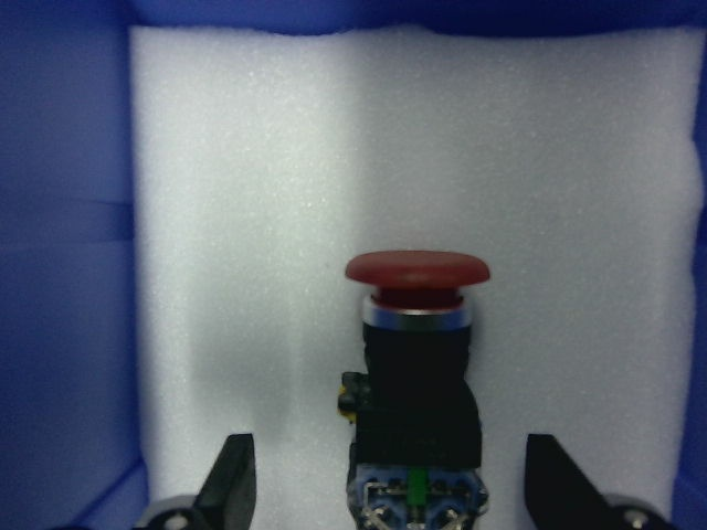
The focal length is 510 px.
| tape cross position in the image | Not in this picture |
| pixel 123,115 camera range | 15.5 centimetres |
| pixel 397,210 distance from lens | 15.9 centimetres |
| pixel of the red button | 418,363 |
